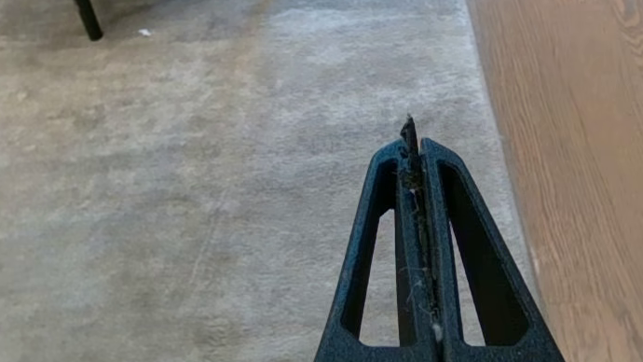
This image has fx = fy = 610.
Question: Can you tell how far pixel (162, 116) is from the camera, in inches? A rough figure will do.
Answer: 42 in or so.

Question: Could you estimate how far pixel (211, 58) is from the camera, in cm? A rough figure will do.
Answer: It's roughly 116 cm from the lens.

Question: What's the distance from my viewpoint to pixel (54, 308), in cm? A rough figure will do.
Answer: 87 cm or so.

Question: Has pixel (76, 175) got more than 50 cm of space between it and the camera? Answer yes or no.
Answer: Yes.

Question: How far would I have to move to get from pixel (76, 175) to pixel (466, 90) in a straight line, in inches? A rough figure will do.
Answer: They're about 26 in apart.

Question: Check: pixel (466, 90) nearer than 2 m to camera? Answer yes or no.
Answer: Yes.

